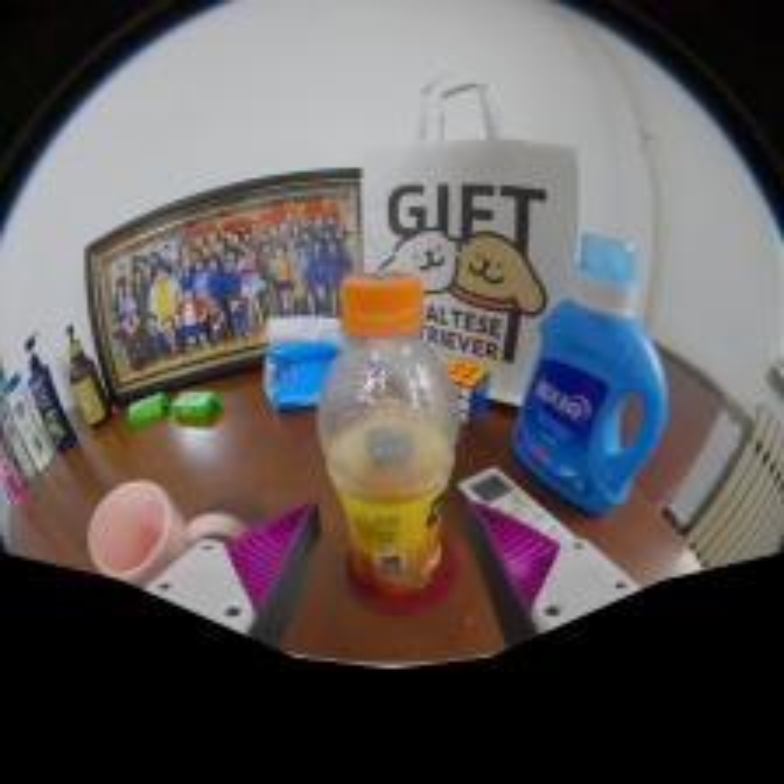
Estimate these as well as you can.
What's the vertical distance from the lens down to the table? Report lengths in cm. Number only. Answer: 24.1
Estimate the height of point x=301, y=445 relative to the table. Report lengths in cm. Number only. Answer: 0.0
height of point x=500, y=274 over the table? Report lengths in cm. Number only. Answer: 18.1
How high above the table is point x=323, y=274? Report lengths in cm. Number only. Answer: 14.7
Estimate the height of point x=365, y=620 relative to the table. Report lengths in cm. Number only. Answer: 0.0
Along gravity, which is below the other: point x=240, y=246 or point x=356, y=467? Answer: point x=356, y=467
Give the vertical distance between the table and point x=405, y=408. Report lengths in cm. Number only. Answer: 17.4
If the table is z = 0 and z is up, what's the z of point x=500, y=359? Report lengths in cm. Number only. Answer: 7.1
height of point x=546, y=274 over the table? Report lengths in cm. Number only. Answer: 19.2
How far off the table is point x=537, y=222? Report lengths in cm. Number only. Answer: 25.1
